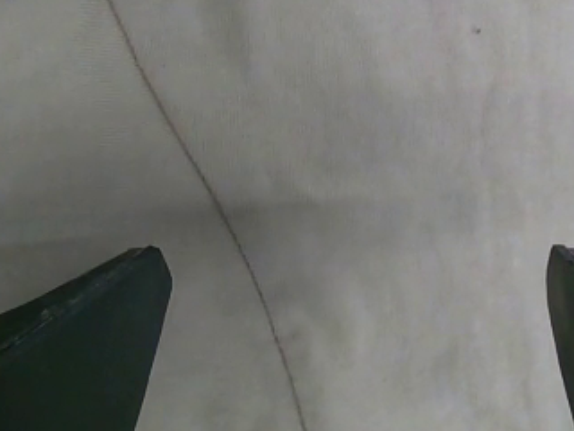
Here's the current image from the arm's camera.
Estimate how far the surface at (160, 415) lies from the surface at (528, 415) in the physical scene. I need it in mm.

My estimate is 124 mm.

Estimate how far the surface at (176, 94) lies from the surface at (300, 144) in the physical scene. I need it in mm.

My estimate is 32 mm.

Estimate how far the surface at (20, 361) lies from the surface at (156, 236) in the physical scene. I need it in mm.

My estimate is 72 mm.

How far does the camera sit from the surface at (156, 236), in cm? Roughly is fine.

That's 17 cm.

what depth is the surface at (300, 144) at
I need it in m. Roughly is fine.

The depth is 0.17 m.

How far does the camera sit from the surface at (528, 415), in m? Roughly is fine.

Depth: 0.23 m.

